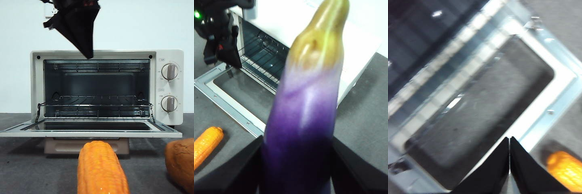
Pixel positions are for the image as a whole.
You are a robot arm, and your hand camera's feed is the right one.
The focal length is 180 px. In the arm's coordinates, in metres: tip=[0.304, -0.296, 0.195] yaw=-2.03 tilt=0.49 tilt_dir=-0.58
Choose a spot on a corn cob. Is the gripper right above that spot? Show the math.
Corn cob: at (578, 174)
Where the gripper would land: (504, 129)
Gap right in the picture: about 0.104 m
Gap up in the picture: about -0.062 m
Picture right, in the arm's axes = (cos(yaw), sin(yaw)) = (cos(-2.03), sin(-2.03)) = (-0.443, -0.896)
Picture up, in the arm's axes = (-sin(yaw), cos(yaw)) = (0.896, -0.443)
Move = gap right * picture right + gap up * picture up = 0.104 * (-0.443, -0.896) + (-0.062) * (0.896, -0.443) = (-0.102, -0.066) m
New position = tip + move = (0.304, -0.296) + (-0.102, -0.066) = (0.202, -0.362) m
Distance to move = sqrt((-0.102)^2 + (-0.066)^2) = 0.121 m
Lined up (within 0.02 m)? 0.121 >= 0.02, so no
